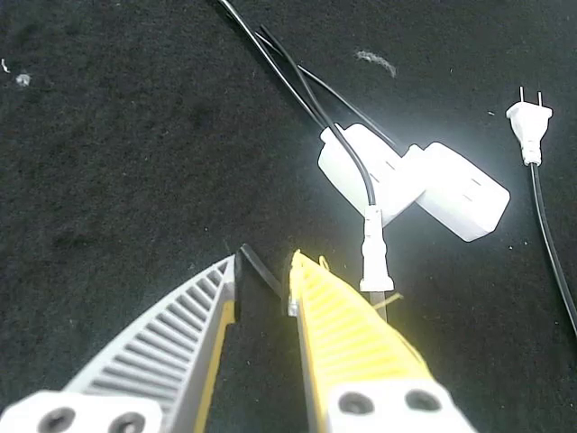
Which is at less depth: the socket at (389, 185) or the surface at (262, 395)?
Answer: The surface at (262, 395)
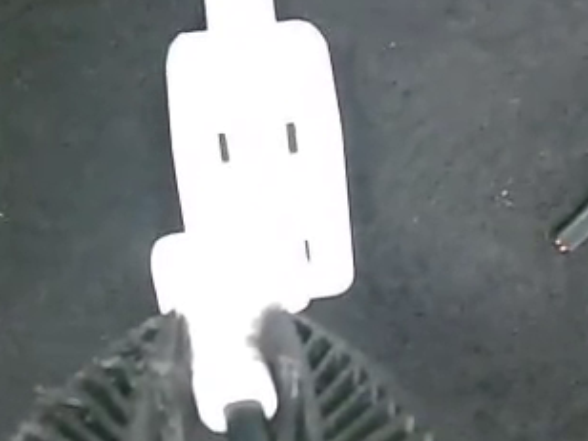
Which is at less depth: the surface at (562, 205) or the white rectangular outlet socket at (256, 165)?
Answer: The white rectangular outlet socket at (256, 165)
